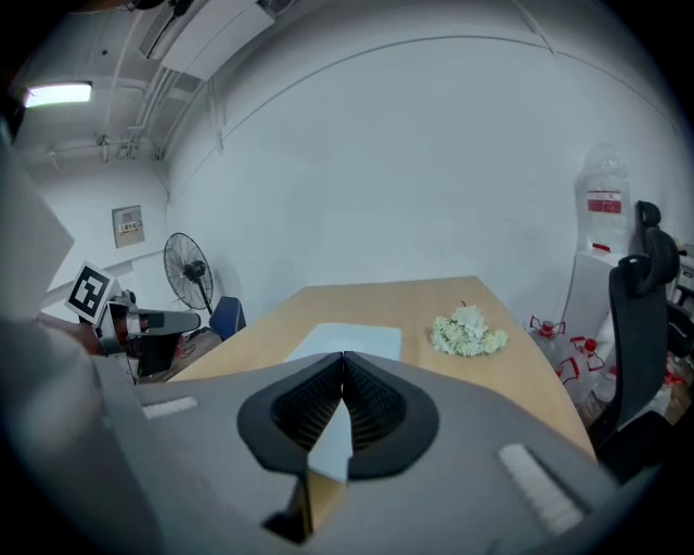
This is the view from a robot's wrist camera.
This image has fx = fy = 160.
In the actual world, the point at [483, 192] is how far from the point at [405, 209]? Reply in plain English.
Answer: Around 35.5 cm.
What depth does the camera see the point at [322, 346] at? Reply in plain English.
Answer: Roughly 36.1 cm from the viewpoint.
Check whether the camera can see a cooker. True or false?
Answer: false
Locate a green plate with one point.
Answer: I don't see the green plate anywhere in the frame.
Figure out whether the flowers or the point at [441, 252] is nearer the camera. Reply in plain English.
Answer: The flowers, I think.
